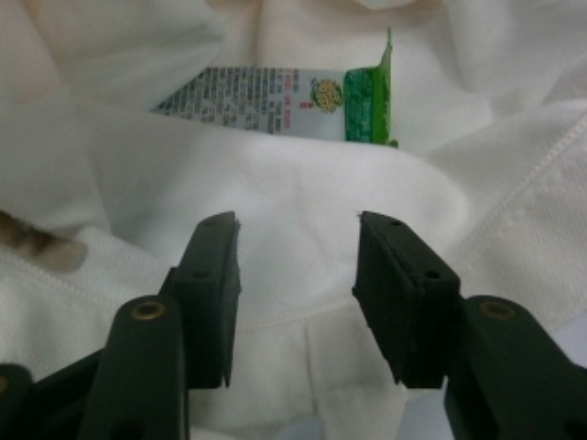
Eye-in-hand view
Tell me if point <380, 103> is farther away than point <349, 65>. nope
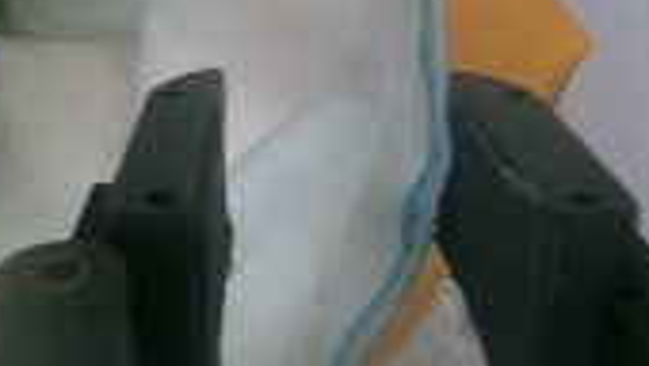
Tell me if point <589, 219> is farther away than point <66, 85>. nope
